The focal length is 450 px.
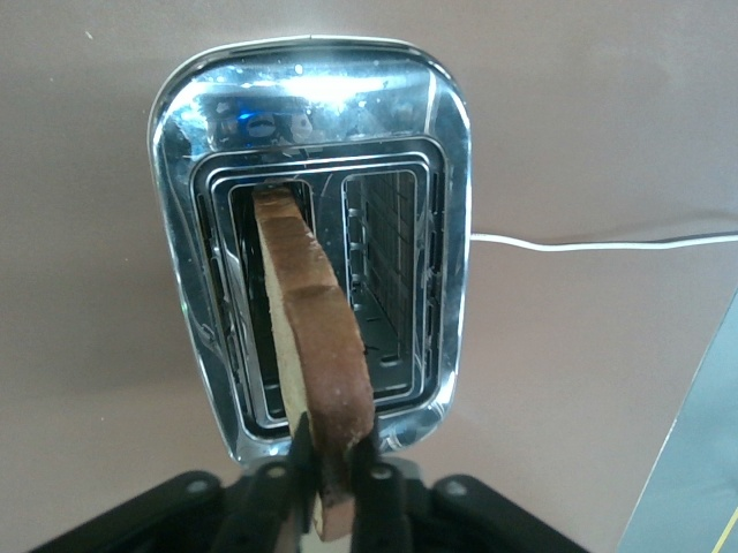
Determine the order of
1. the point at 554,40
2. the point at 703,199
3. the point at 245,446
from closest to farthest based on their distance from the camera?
the point at 245,446
the point at 554,40
the point at 703,199

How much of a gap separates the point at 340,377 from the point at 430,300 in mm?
134

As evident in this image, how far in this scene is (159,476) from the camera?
472mm

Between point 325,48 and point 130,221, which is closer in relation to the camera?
point 325,48

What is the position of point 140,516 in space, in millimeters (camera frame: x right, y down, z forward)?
(-52, 54, 99)

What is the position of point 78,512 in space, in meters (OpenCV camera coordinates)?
(-0.307, 0.245, 0.463)

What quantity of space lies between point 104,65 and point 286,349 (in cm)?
27.9

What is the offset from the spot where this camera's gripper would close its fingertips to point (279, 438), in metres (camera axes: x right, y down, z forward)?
(-0.044, 0.036, 0.102)

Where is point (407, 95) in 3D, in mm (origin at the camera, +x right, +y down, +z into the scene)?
(16, -82, 200)

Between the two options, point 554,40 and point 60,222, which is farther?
point 554,40

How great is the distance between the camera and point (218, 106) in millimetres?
181

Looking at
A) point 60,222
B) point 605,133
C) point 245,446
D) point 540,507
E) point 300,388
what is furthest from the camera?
point 540,507

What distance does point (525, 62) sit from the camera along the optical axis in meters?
0.40

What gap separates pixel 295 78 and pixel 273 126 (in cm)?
2.1

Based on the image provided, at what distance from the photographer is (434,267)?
25.2 centimetres

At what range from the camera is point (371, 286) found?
1.092 feet

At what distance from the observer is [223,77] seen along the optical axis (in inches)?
7.02

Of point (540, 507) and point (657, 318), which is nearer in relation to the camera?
point (657, 318)

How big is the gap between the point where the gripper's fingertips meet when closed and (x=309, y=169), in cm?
11.7

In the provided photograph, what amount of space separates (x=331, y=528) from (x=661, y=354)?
626 mm

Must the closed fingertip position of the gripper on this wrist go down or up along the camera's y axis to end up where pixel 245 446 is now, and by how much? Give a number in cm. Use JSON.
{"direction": "down", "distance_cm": 4.0}

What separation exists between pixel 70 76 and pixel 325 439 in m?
0.33

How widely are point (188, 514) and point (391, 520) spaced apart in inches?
1.84

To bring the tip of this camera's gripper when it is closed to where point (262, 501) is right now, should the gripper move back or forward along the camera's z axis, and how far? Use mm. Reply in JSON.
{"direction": "back", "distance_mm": 59}

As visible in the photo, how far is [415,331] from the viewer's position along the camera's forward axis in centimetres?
27.4

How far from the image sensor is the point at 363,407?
13.7cm

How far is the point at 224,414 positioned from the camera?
9.96 inches
